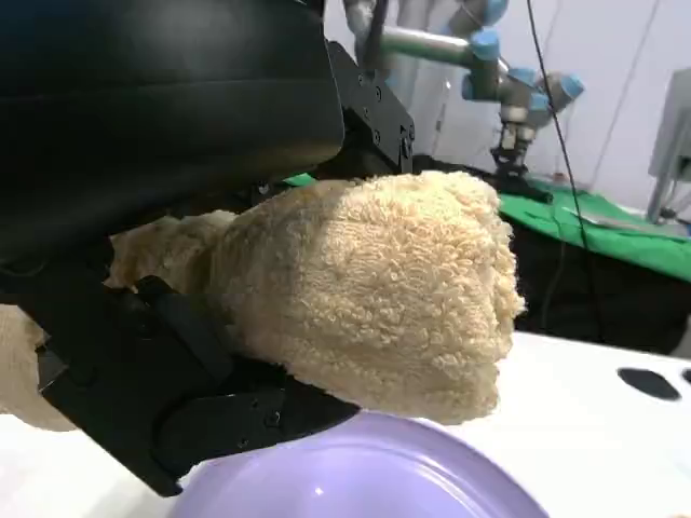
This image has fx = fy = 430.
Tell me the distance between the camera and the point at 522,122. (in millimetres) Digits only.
1131
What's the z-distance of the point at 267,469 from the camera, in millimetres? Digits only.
253
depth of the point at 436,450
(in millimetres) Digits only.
275
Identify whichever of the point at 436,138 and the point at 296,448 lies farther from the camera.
point at 436,138
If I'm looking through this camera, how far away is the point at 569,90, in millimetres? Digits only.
1233
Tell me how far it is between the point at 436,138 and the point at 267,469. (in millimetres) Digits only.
1863
